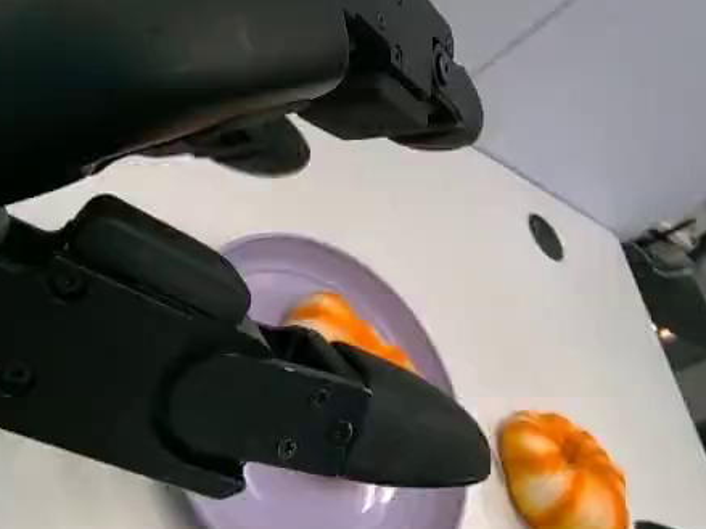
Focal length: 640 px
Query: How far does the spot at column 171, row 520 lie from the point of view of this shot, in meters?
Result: Approximately 0.280 m.
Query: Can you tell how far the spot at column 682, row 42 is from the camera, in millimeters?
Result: 540 mm.
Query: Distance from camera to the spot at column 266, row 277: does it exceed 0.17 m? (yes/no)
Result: Yes
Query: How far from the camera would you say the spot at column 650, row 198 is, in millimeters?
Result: The depth is 732 mm.
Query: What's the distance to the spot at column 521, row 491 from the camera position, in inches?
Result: It's about 16.6 in away.
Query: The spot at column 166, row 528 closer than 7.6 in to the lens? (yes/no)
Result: No
